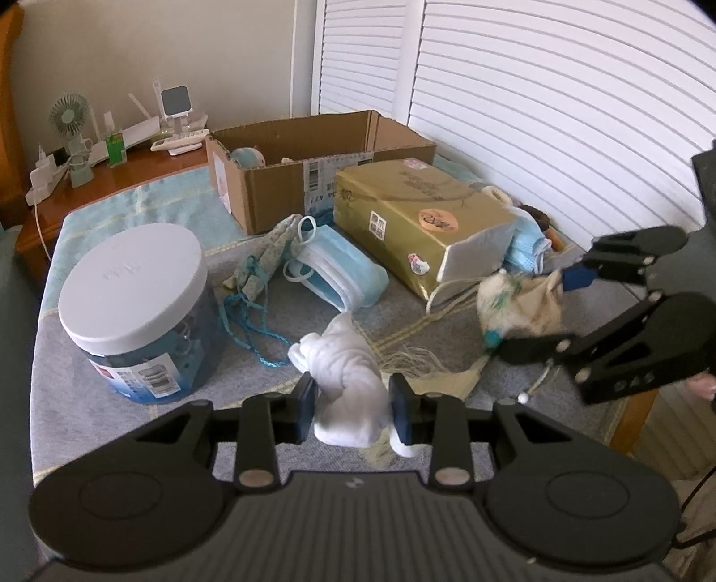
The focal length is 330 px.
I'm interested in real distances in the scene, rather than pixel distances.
Straight-line distance, pixel (x=406, y=250) to pixel (x=536, y=449): 19.1 centimetres.
Pixel (x=109, y=323) appears at a camera distance of 13.2 centimetres.
Of pixel (x=406, y=250) and pixel (x=169, y=232), the lower depth value goes to pixel (x=169, y=232).
Along the camera's viewing axis, pixel (x=453, y=402) is 9.6 centimetres out.
The camera depth at pixel (x=262, y=131) is 35.1 centimetres.
From the viewpoint of this photo, pixel (x=366, y=442) is 12.4 centimetres away.
The range from the camera to pixel (x=536, y=449) is 6.4 centimetres.
